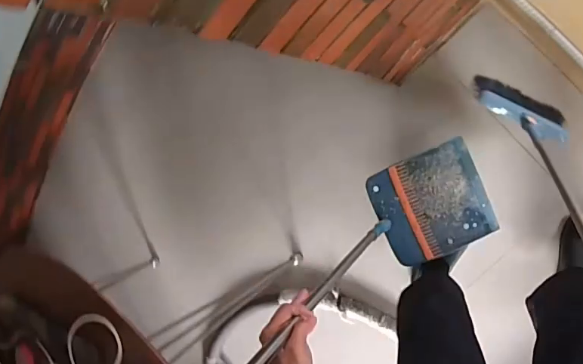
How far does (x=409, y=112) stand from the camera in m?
1.17

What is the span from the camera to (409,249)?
3.399ft

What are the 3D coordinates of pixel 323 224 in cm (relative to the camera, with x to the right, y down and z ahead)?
(8.9, 11.7, 130.6)

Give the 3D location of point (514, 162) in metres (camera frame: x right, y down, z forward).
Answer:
(0.551, -0.054, 1.065)

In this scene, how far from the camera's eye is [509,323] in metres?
1.14

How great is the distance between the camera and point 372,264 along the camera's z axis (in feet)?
4.00

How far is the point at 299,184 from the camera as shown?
131.5cm

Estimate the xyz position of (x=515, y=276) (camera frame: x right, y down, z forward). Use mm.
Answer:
(580, 252, 1102)

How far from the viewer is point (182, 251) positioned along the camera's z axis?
5.031 feet

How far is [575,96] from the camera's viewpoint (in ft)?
3.19

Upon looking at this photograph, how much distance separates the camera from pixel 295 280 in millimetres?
1276

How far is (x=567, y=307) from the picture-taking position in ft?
2.46
